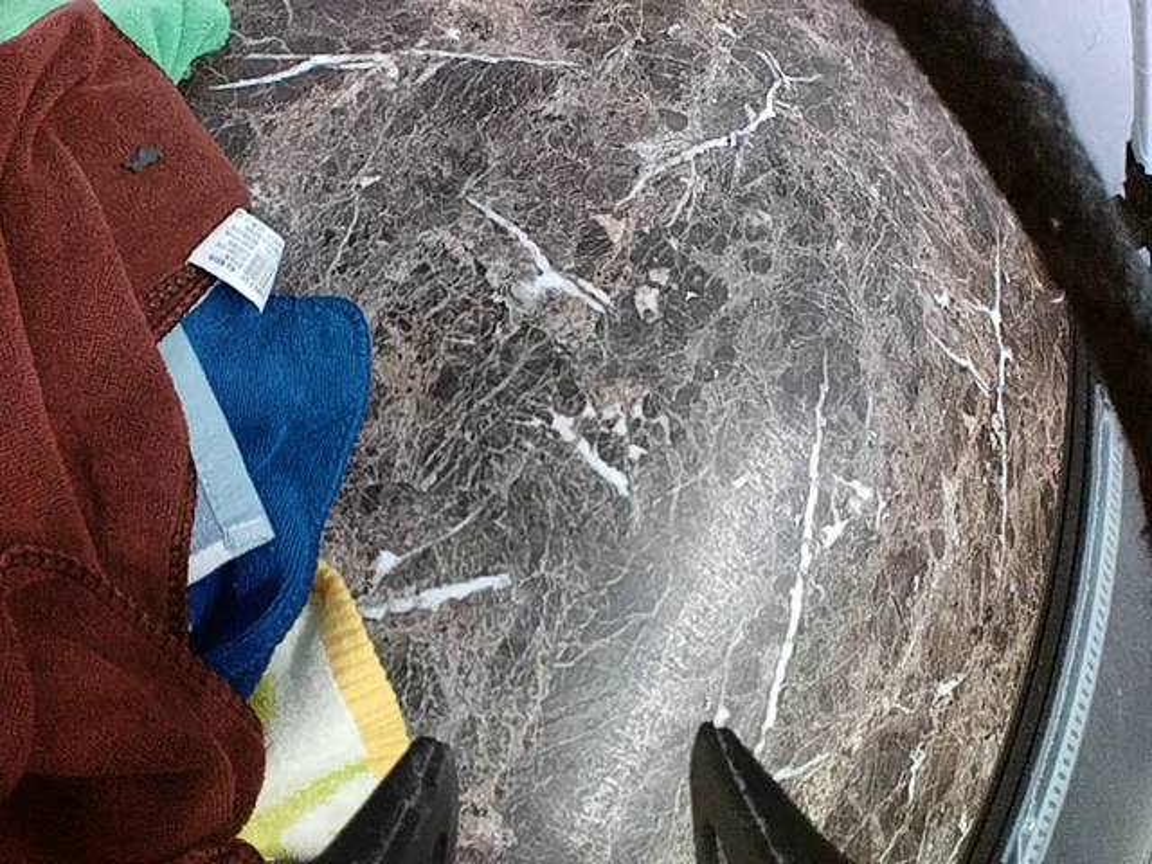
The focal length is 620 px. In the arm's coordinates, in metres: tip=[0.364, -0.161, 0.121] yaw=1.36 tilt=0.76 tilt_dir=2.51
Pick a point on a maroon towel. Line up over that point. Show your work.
Maroon towel: at (130, 755)
Going straight down, the gripper lands at: (458, 681)
Error right in the image ≈ -0.086 m
Error up in the image ≈ -0.012 m
Image right, in the arm's axes = (cos(yaw), sin(yaw)) = (cos(1.36), sin(1.36)) = (0.209, 0.978)
Image up, in the arm's axes = (-sin(yaw), cos(yaw)) = (-0.978, 0.209)
Move = error right * image right + error up * image up = -0.086 * (0.209, 0.978) + (-0.012) * (-0.978, 0.209) = (-0.006, -0.087) m
Goal = tip + move = (0.364, -0.161) + (-0.006, -0.087) = (0.358, -0.248) m
Distance to move = sqrt((-0.006)^2 + (-0.087)^2) = 0.087 m
Lined up already (within 0.02 m)? 0.087 >= 0.02, so no
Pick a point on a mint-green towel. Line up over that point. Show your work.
Mint-green towel: at (173, 31)
Going straight down, the gripper lands at: (458, 681)
Error right in the image ≈ -0.135 m
Error up in the image ≈ 0.229 m
Image right, in the arm's axes = (cos(yaw), sin(yaw)) = (cos(1.36), sin(1.36)) = (0.209, 0.978)
Image up, in the arm's axes = (-sin(yaw), cos(yaw)) = (-0.978, 0.209)
Move = error right * image right + error up * image up = -0.135 * (0.209, 0.978) + 0.229 * (-0.978, 0.209) = (-0.252, -0.084) m
Goal = tip + move = (0.364, -0.161) + (-0.252, -0.084) = (0.112, -0.245) m
Distance to move = sqrt((-0.252)^2 + (-0.084)^2) = 0.266 m
Lined up already (within 0.02 m)? 0.266 >= 0.02, so no
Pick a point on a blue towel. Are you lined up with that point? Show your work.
Blue towel: at (290, 364)
Going straight down, the gripper lands at: (458, 681)
Error right in the image ≈ -0.059 m
Error up in the image ≈ 0.100 m
Image right, in the arm's axes = (cos(yaw), sin(yaw)) = (cos(1.36), sin(1.36)) = (0.209, 0.978)
Image up, in the arm's axes = (-sin(yaw), cos(yaw)) = (-0.978, 0.209)
Move = error right * image right + error up * image up = -0.059 * (0.209, 0.978) + 0.100 * (-0.978, 0.209) = (-0.110, -0.037) m
Goal = tip + move = (0.364, -0.161) + (-0.110, -0.037) = (0.254, -0.198) m
Distance to move = sqrt((-0.110)^2 + (-0.037)^2) = 0.116 m
Lined up (within 0.02 m)? 0.116 >= 0.02, so no
